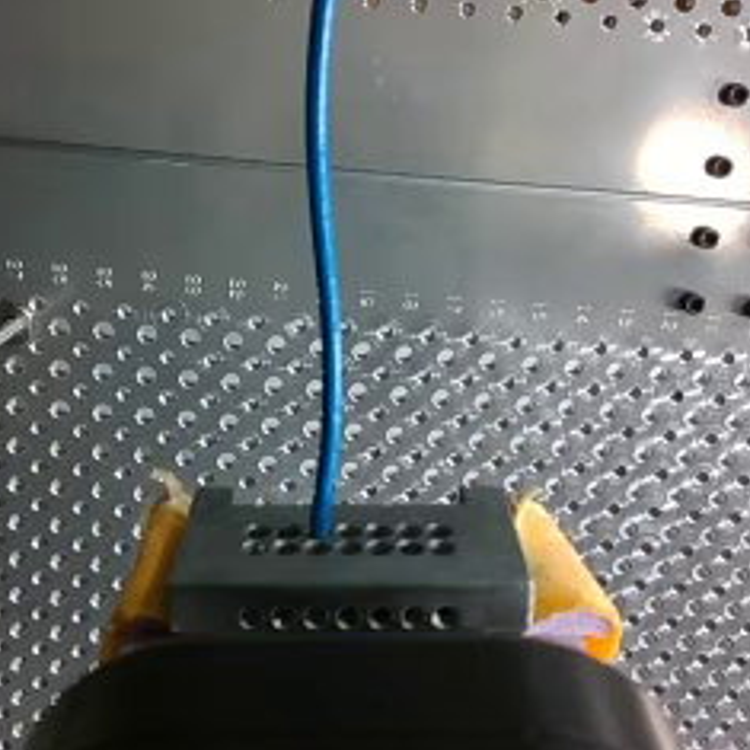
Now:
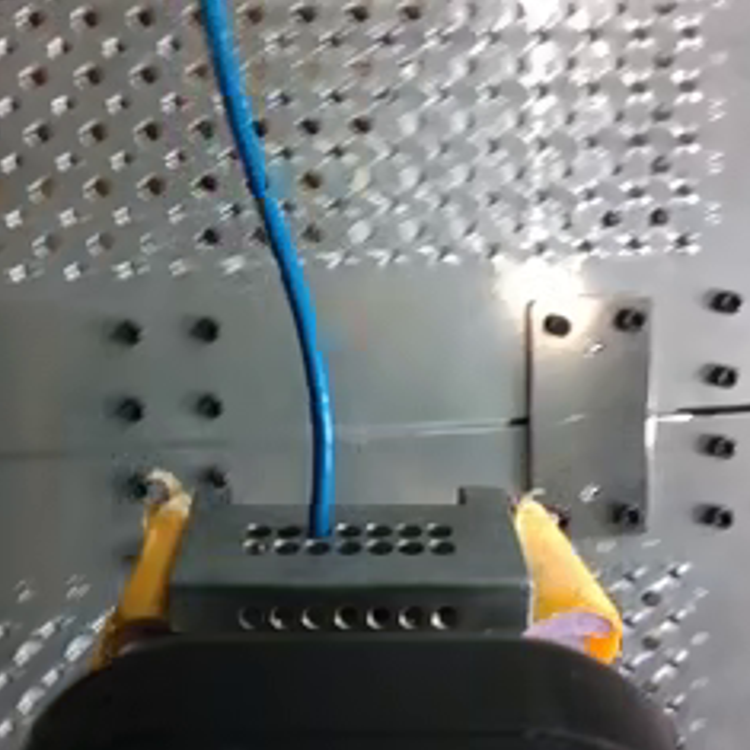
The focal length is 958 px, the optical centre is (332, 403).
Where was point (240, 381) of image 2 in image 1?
out of view
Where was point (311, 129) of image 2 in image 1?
out of view
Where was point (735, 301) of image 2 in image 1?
out of view
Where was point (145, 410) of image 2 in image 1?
[727, 169]
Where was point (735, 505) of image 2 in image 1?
out of view
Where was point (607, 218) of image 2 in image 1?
out of view
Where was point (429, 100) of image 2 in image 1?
out of view
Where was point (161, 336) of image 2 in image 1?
out of view
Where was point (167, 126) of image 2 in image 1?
out of view
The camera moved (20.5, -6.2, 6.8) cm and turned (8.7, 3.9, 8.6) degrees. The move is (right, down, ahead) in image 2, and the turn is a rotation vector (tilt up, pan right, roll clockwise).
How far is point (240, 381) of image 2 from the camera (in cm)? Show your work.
Same point in image 1: out of view, so can't triangulate
Depth ≈ 38.0 cm
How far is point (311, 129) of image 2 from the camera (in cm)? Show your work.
Same point in image 1: out of view, so can't triangulate
Depth ≈ 37.1 cm
